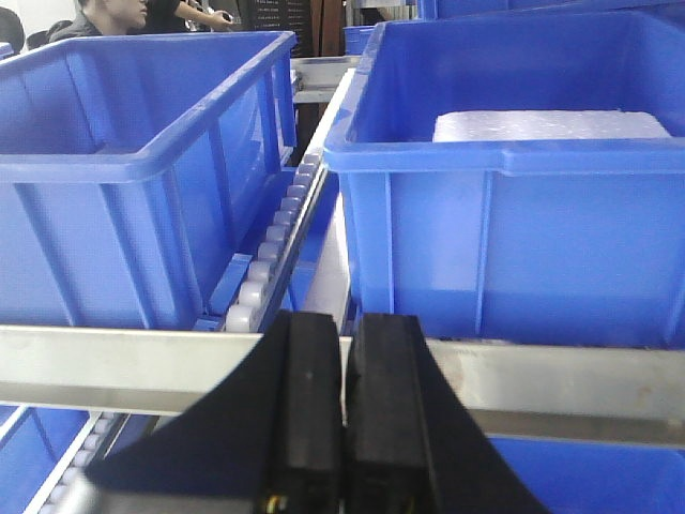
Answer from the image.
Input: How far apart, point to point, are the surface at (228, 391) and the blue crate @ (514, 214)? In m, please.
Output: 0.324 metres
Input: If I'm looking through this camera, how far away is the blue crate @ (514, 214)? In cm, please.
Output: 37.3 centimetres
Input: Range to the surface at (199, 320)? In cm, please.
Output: 47.5 centimetres
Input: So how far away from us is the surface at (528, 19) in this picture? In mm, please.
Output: 703 millimetres
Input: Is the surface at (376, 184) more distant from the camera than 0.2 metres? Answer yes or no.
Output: Yes
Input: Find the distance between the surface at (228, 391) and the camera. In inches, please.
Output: 3.4 inches
